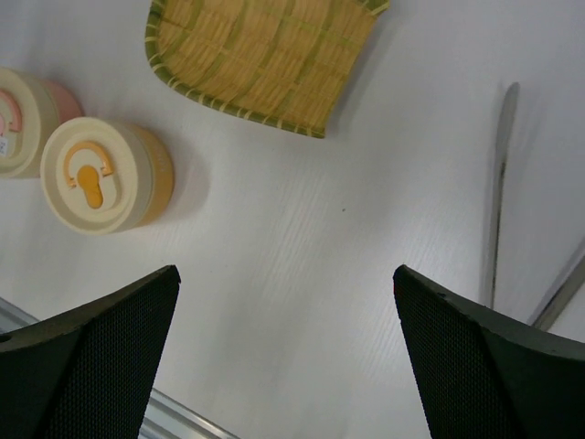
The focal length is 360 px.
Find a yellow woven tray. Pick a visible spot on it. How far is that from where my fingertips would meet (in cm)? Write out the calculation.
Where the fingertips would meet: pixel (283, 271), depth ≈ 14.9 cm
Yellow woven tray: pixel (265, 61), depth ≈ 34.6 cm
Forward = object depth - fingertip depth = 34.6 - 14.9 = 19.7 cm
Right of the fingertips ≈ -2.2 cm
Down from the fingertips ≈ -17.6 cm
Total distance = √(forward² + right² + down²) = √(19.7² + (-2.2)² + (-17.6)²) = 26.5 cm
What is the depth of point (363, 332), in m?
0.36
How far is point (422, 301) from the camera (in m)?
0.12
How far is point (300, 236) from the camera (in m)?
0.37
